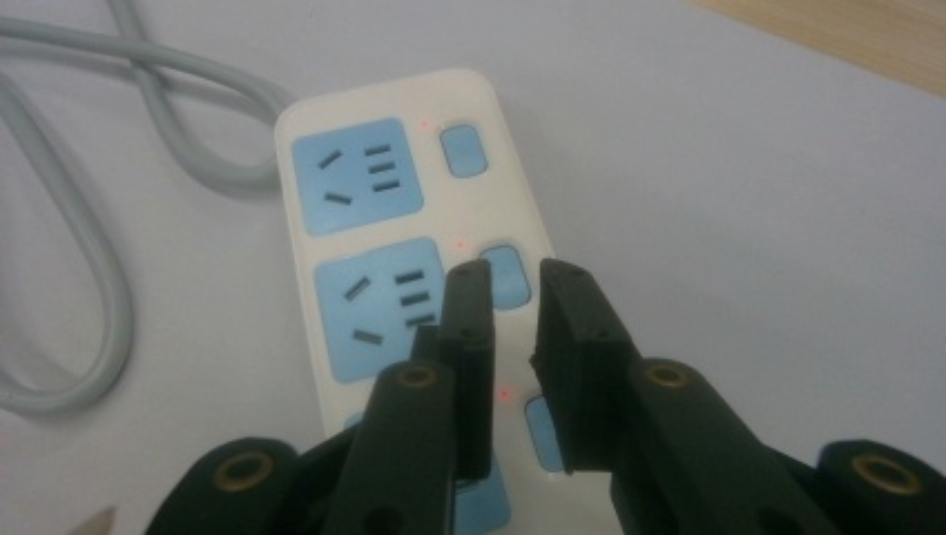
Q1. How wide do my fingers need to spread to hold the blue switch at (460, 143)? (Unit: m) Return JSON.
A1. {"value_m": 0.011}

